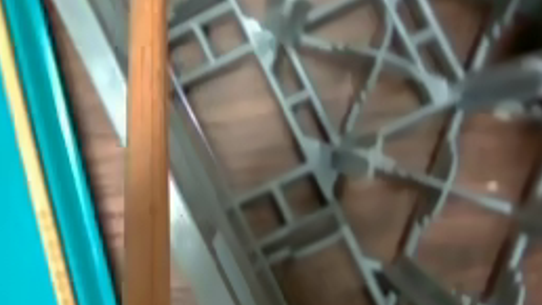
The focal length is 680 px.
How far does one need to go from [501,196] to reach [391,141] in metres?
0.047

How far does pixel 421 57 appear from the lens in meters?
0.287

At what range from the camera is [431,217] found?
0.288 meters

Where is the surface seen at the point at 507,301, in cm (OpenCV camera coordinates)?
(9.1, 5.9, 28.9)

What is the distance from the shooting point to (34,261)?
287 mm

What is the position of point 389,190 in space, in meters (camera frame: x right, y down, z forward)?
(0.046, 0.015, 0.288)

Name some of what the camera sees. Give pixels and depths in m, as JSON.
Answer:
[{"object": "wooden chopstick", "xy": [150, 93], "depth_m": 0.106}]

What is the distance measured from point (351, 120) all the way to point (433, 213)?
49mm

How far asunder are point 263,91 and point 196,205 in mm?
92

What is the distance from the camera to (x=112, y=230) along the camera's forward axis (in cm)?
28.6

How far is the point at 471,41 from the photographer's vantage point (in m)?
0.284

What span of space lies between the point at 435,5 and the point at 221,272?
0.484ft

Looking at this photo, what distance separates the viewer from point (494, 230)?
0.290 meters

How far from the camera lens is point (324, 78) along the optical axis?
0.287m

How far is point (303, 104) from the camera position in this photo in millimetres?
287
